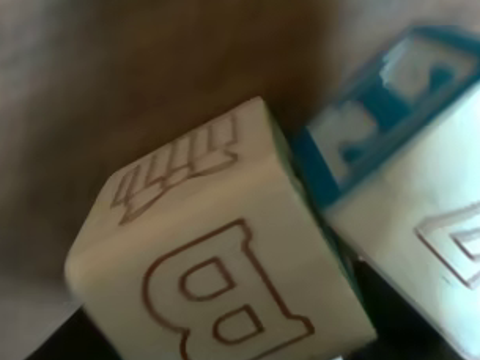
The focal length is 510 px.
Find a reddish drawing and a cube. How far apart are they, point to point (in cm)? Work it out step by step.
Reddish drawing: pixel (449, 231), depth ≈ 6.4 cm
Cube: pixel (208, 277), depth ≈ 6.2 cm
Gap in the image plane ≈ 3.1 cm
Depth gap = 6.4 - 6.2 = 0.2 cm
Total distance = sqrt(gap in the image plane^2 + depth gap^2) = sqrt(3.1^2 + 0.2^2) = 3.1 cm
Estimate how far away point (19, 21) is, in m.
0.082
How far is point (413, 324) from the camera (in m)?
0.068
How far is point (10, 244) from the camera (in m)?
0.094
